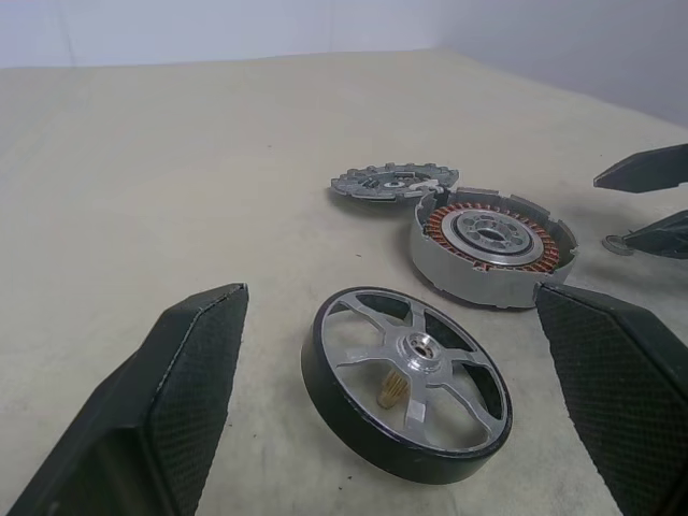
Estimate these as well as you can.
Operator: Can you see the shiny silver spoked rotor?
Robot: yes
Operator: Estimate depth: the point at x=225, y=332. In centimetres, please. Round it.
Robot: around 9 cm
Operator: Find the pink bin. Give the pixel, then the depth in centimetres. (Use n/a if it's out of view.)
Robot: n/a
